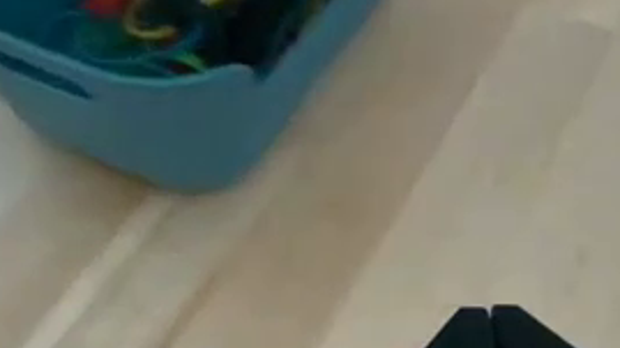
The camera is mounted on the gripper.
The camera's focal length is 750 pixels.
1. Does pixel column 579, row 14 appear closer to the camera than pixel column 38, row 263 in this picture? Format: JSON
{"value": false}
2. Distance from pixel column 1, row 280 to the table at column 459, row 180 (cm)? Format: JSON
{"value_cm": 18.4}
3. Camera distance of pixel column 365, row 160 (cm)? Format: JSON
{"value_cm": 32.1}
